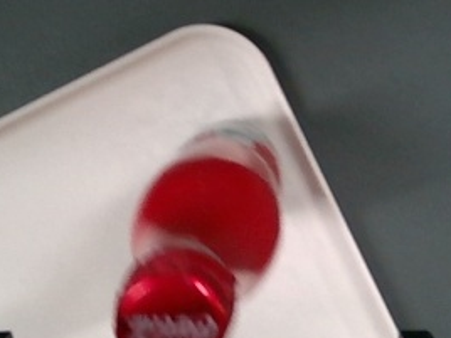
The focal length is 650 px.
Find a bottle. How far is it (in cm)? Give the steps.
Position in the image: (207, 217)
Edges: (132, 236), (267, 266)
Span in the image = sqrt((267 - 132)^2 + (266 - 236)^2) = 138 px
Actual span: about 4.7 cm
Distance = focal length * actual span / span in the image = 650 * 4.7 / 138 = 22.1 cm
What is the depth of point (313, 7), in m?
0.317
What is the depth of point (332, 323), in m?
0.332
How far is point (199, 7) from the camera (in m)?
0.318
